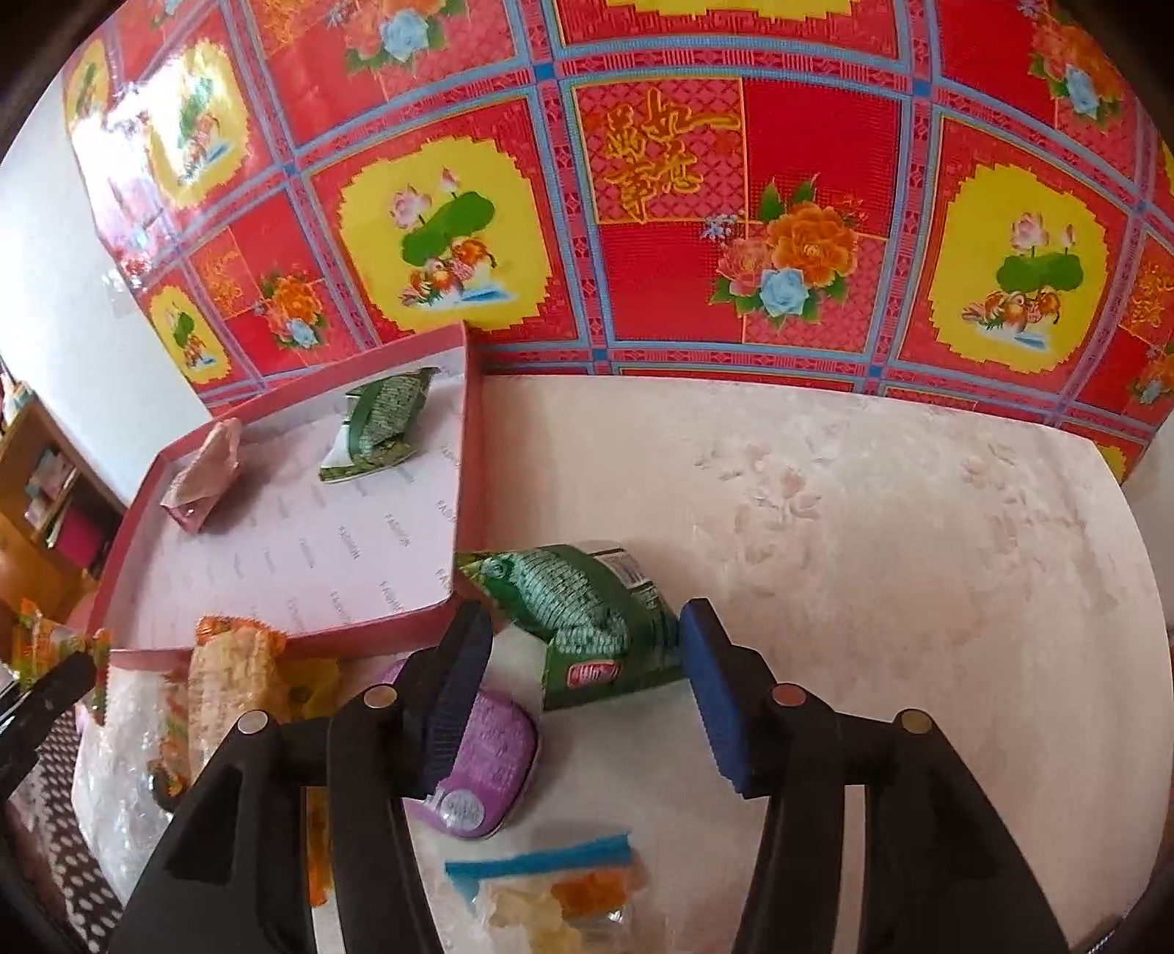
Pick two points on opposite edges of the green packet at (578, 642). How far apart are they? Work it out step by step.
True size ≈ 4.4 cm
Edges: (555, 545), (592, 700)
Apparent size = √((592 − 555)² + (700 − 545)²) = 159 px
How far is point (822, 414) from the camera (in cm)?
18.8
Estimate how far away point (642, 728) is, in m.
0.123
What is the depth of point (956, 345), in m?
0.161
